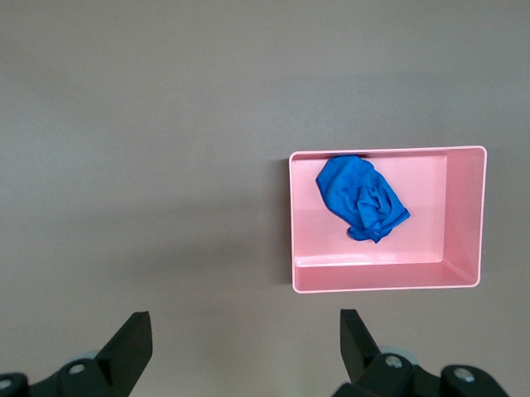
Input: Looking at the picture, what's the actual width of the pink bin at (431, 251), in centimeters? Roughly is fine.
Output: 33
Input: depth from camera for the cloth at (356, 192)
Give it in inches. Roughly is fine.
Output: 23
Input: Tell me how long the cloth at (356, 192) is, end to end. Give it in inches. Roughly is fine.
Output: 7
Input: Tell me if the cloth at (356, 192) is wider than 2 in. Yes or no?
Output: Yes
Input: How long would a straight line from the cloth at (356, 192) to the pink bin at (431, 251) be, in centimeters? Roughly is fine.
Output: 21
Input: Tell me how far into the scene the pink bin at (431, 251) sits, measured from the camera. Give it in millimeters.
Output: 636
